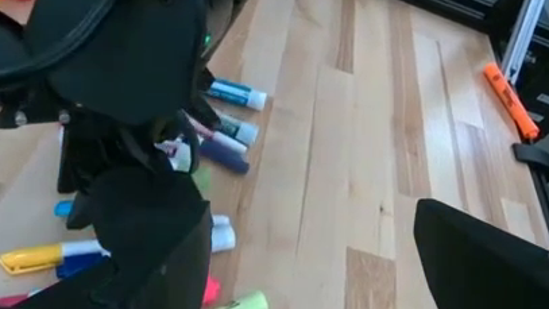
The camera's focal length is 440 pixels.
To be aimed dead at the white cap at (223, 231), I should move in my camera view down.
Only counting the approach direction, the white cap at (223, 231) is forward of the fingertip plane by 18.9 centimetres.
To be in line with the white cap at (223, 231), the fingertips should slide 5.2 centimetres to the left.
